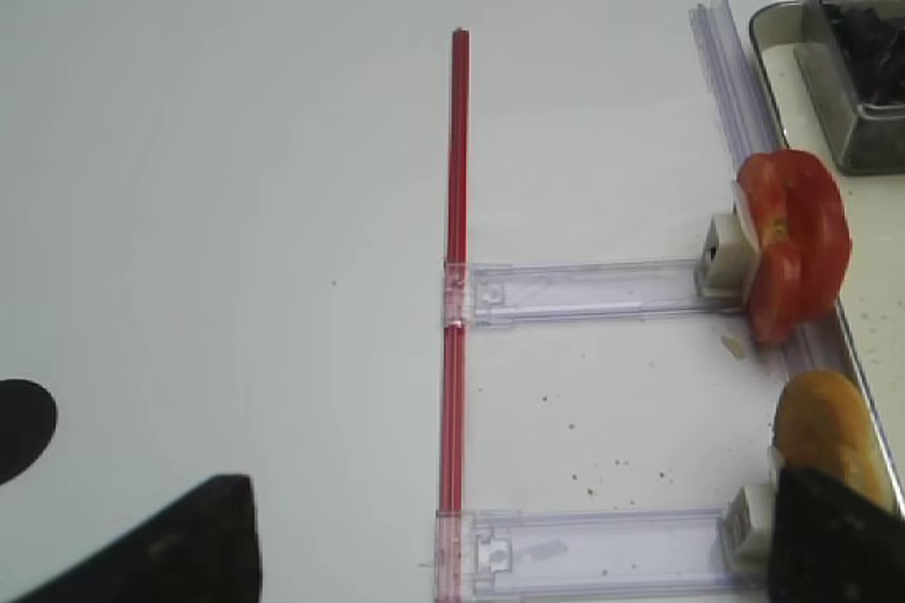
Looking at the image, is the red strip situated on the gripper's left or right?
left
How far in the gripper's pointing direction does the red strip lie beyond the fingertips (inches)?
roughly 10 inches
